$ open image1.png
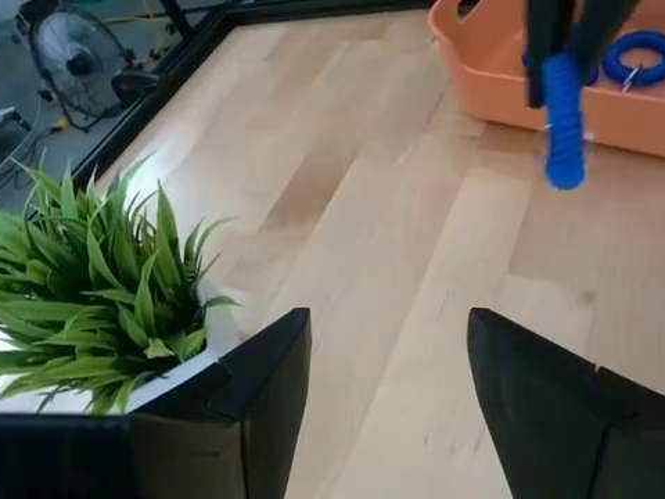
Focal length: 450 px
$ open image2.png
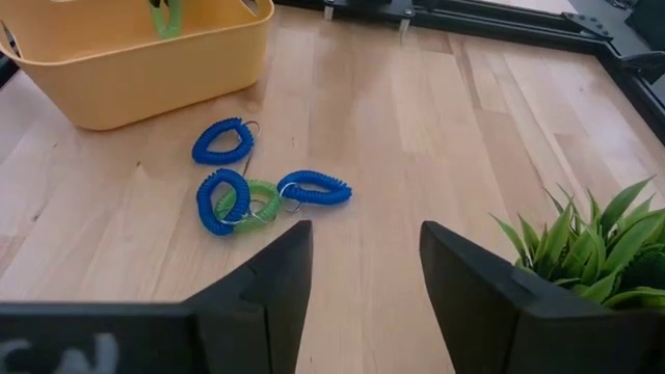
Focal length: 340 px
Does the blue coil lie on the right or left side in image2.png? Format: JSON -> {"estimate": "left"}
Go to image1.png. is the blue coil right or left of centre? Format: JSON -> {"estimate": "right"}
